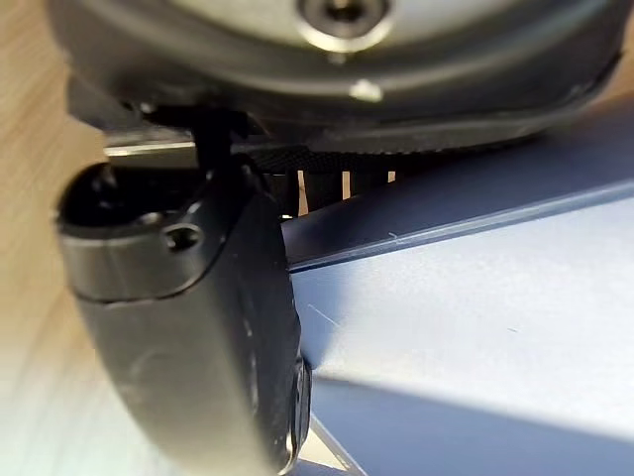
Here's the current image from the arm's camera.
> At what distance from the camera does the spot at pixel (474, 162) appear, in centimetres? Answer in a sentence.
Looking through the camera, the spot at pixel (474, 162) is about 6.8cm away.
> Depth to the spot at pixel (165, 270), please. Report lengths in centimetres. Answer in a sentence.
The spot at pixel (165, 270) appears at a camera distance of 4.6cm.
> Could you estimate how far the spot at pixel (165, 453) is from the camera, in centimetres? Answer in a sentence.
In this image, the depth of the spot at pixel (165, 453) is roughly 6.5cm.
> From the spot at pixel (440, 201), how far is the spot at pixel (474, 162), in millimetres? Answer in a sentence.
A string stretched from the spot at pixel (440, 201) to the spot at pixel (474, 162) would measure 12mm.
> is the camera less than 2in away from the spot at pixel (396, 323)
Nope.
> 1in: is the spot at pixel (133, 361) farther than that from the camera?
Yep.
